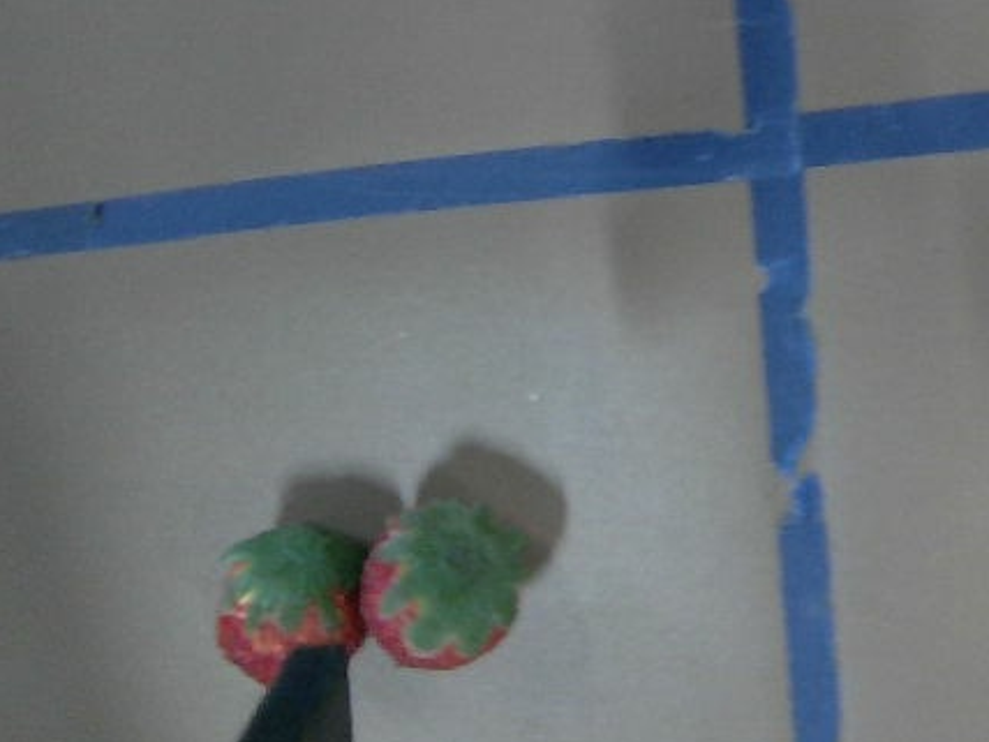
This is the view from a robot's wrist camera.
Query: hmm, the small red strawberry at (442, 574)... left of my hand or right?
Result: Left
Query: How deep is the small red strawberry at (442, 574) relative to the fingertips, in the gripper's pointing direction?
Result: Approx. 39 millimeters
